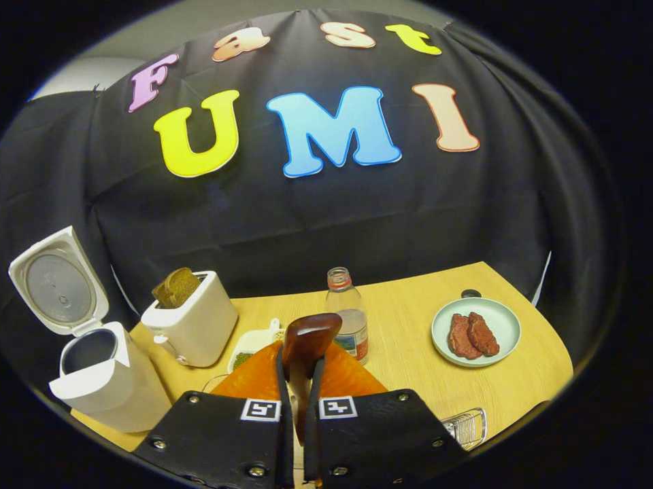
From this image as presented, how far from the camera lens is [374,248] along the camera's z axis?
665 millimetres

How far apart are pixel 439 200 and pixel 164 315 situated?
2.621 ft

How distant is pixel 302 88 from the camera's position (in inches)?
20.15

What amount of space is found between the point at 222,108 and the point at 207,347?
77.4 cm

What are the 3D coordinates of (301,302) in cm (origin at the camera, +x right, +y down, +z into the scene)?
(-6.5, 18.1, 57.9)

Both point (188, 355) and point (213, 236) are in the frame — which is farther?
point (213, 236)

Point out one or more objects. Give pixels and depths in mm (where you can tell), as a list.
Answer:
- bottle (346,316)
- open rice cooker (98,377)
- wooden spoon (305,343): 93 mm

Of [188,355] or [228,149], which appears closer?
[188,355]

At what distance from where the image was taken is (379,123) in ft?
1.80

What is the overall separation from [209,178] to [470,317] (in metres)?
0.81

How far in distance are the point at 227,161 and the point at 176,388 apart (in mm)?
708

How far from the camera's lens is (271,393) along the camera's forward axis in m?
0.07

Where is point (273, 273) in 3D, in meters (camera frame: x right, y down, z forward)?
(-0.170, 0.107, 0.693)

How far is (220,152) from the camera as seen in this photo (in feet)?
1.84

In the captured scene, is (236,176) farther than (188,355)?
Yes

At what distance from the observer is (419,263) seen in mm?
679

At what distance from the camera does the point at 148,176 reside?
54.4 centimetres

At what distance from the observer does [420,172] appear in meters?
0.59
